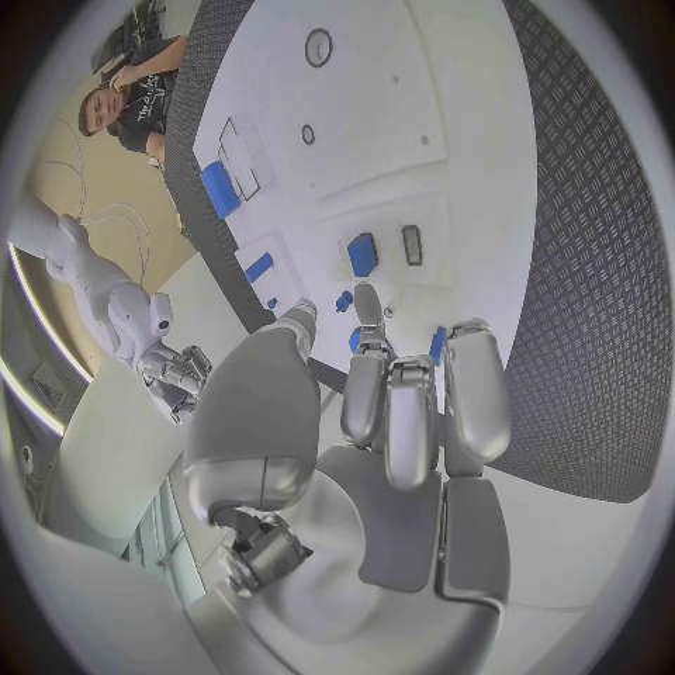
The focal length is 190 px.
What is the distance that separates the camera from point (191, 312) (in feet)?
3.743

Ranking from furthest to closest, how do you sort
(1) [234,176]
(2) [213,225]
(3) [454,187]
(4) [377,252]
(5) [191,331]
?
(5) [191,331], (2) [213,225], (1) [234,176], (4) [377,252], (3) [454,187]

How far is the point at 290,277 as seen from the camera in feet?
0.762

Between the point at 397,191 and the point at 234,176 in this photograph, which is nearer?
the point at 397,191

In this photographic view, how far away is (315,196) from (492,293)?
0.142 meters

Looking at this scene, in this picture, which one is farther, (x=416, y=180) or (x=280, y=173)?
(x=280, y=173)

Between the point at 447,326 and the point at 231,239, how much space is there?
372 mm

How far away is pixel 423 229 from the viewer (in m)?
0.106

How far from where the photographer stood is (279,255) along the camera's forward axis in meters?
0.215

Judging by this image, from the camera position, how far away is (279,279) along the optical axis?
0.250 m

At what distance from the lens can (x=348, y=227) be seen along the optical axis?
0.462 feet

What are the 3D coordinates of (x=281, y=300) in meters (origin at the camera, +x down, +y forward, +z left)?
(-0.050, 0.286, 0.093)

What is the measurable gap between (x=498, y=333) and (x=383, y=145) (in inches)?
5.04

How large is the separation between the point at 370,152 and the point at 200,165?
30.5 cm

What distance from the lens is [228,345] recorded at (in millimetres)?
1418

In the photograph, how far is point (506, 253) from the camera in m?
0.082

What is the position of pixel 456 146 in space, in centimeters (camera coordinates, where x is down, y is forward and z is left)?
(-7.9, 6.8, -5.8)
